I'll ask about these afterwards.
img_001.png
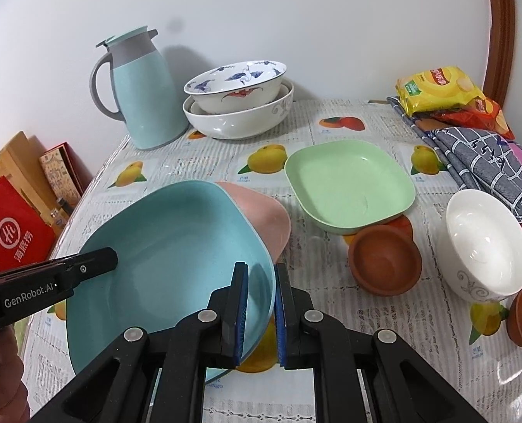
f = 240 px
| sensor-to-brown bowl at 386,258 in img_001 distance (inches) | 8.3 |
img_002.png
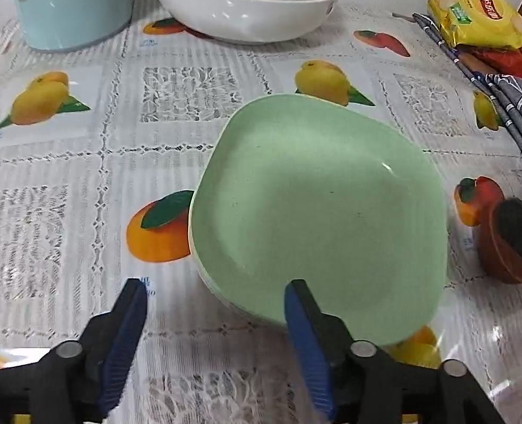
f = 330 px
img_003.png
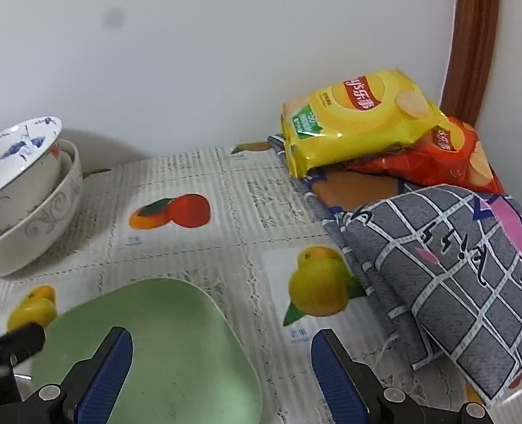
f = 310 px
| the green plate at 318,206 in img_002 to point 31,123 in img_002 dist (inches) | 8.8 |
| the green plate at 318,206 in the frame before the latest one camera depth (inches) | 7.8 |
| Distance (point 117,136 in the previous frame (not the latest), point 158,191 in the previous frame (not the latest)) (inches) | 2.3 |
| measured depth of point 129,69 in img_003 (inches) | 12.4 |
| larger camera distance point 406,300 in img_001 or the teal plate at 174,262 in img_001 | point 406,300 in img_001 |
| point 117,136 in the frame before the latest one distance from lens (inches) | 8.3 |
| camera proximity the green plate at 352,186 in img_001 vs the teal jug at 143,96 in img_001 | green plate |
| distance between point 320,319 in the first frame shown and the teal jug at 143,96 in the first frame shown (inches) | 17.2 |
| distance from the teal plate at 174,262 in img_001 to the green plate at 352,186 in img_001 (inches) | 9.1 |
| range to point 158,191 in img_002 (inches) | 7.7 |
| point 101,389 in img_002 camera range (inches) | 2.4 |
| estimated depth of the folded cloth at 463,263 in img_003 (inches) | 8.7 |
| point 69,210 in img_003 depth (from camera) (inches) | 9.6 |
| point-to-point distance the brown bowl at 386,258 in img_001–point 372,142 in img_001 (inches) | 8.3 |
